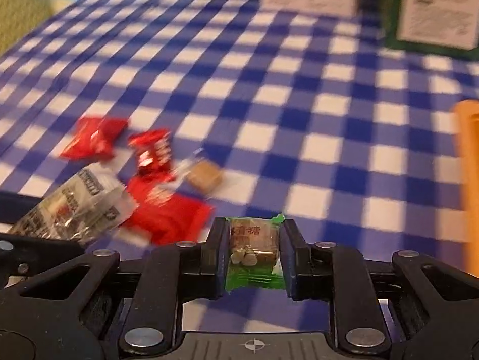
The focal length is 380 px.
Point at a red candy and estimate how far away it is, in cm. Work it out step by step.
Position in the image: (152, 146)
Endpoints: (136, 157), (171, 154)
Size in pixels = sqrt((171 - 136)^2 + (157 - 154)^2) = 35 px
Actual size ≈ 2.8 cm
Depth = focal length * actual size / size in pixels = 380 * 2.8 / 35 = 30.4 cm
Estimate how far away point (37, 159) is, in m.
0.309
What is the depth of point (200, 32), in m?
0.457
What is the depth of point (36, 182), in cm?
28.9
